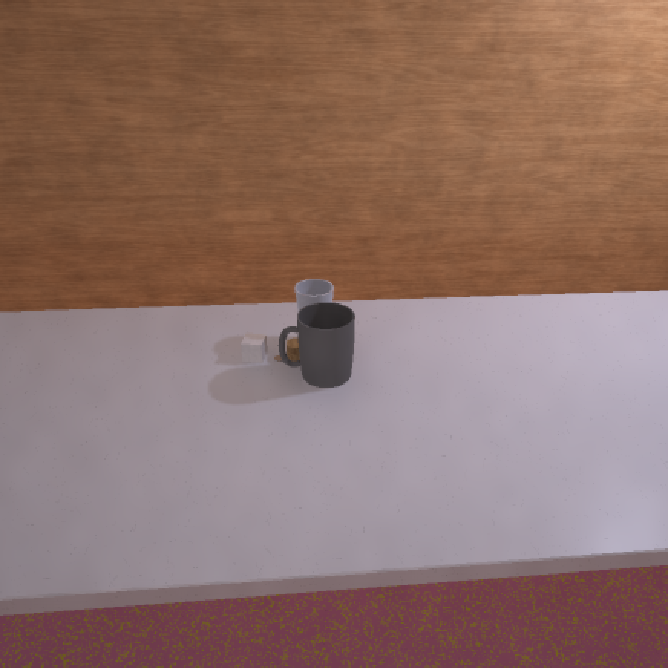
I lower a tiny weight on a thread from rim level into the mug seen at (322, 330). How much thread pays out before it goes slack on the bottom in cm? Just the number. 10.3
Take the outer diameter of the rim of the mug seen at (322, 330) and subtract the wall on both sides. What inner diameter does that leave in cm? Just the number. 8.6
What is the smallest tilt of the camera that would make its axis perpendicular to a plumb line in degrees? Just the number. 30
